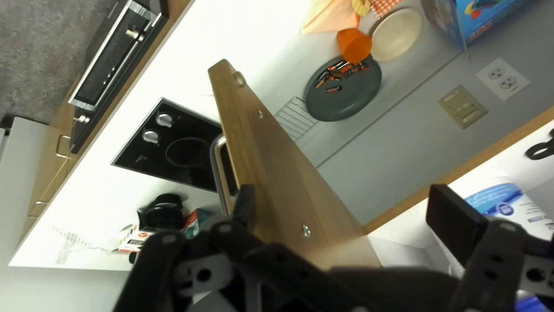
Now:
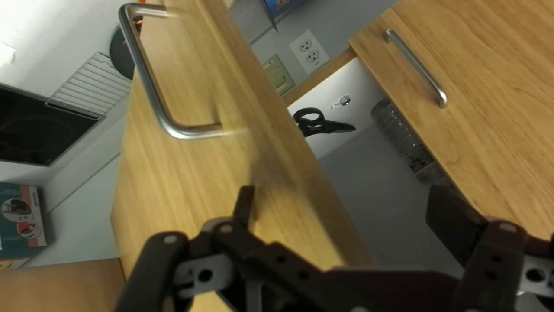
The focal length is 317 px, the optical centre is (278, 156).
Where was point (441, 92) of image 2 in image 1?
out of view
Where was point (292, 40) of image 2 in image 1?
[479, 69]
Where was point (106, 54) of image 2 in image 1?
[301, 98]
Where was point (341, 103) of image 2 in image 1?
out of view
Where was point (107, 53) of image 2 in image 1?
[302, 97]
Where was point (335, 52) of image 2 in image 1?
[537, 75]
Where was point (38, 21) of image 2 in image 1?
[263, 75]
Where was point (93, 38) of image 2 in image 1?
[295, 85]
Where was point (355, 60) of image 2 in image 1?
out of view
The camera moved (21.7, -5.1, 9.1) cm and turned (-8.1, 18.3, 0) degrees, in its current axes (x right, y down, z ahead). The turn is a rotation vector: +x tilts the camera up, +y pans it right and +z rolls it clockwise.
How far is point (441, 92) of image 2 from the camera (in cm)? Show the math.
Match in image 1: out of view, so can't triangulate
Depth by eye ≈ 31.7 cm
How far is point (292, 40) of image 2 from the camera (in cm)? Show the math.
Match in image 1: (479, 69)
Lens distortion: small
Corrected for the turn = (479, 69) rotated by (8.1, -18.3, 0) degrees = (363, 34)
Shift in x = 363 - 292 = 71 px
Pixels from centre = 363 - 278 = 85 px
Depth = (focal length · move right - pixels from centre · move ahead) / shift = (317 · 21.7 - 85 · 9.1) / 71 = (6878.9 - 773.5) / 71 = 6105.4 / 71 = 86.0 cm
